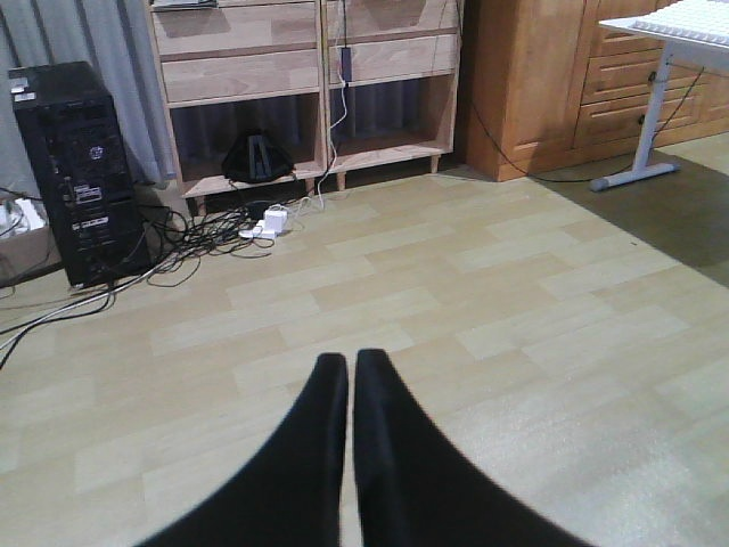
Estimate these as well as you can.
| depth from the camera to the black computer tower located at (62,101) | 60.6 in |
